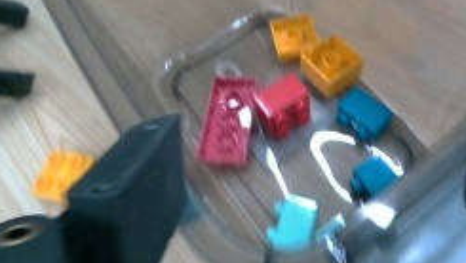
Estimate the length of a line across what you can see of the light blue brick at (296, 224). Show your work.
True size ≈ 2.1 cm
Opposite edges: (277, 221), (314, 228)
Size in the image = √((314 - 277)² + (228 - 221)²) = 38 px
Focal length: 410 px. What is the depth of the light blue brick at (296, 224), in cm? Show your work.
Depth = focal length × true size / size in the image = 410 × 2.1 / 38 = 22.7 cm
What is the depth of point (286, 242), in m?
0.23
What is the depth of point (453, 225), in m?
0.14
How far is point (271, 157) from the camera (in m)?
0.28
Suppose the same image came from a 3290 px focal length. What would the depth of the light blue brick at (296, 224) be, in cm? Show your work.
Depth = focal length × true size / size in the image = 3290 × 2.1 / 38 = 181.8 cm
